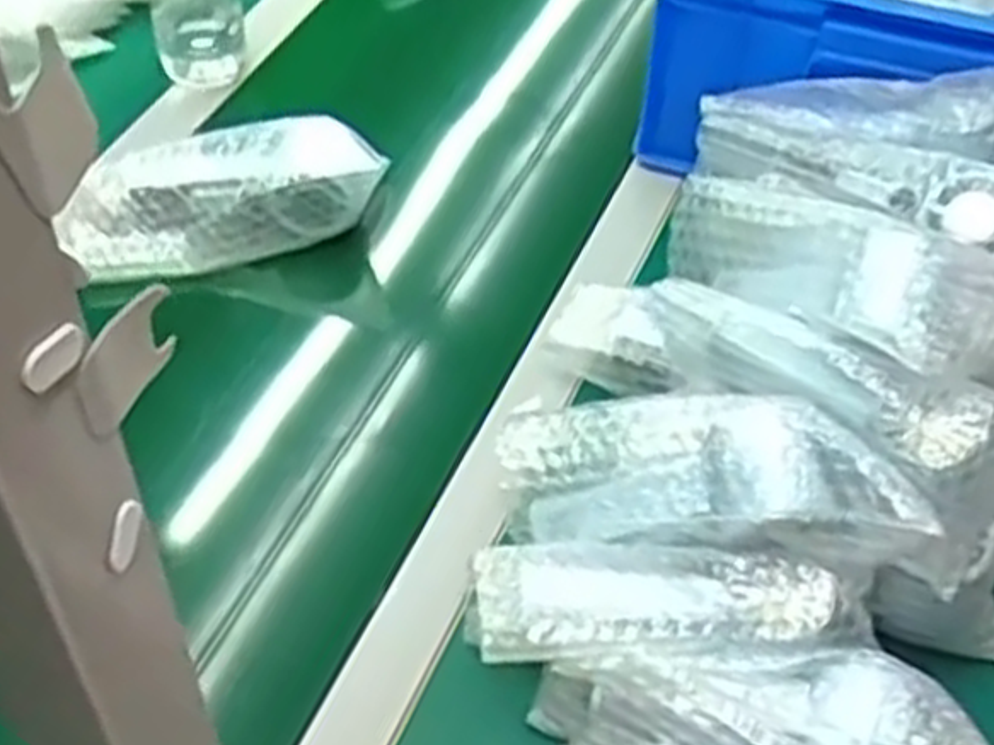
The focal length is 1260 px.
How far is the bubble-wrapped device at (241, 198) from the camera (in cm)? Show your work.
Edges: (58, 242), (388, 159)
True span ≈ 22.5 cm
Apparent span = √((388 - 58)² + (242 - 159)²) = 340 px
Depth = focal length · true span / apparent span = 1260 · 22.5 / 340 = 83.4 cm
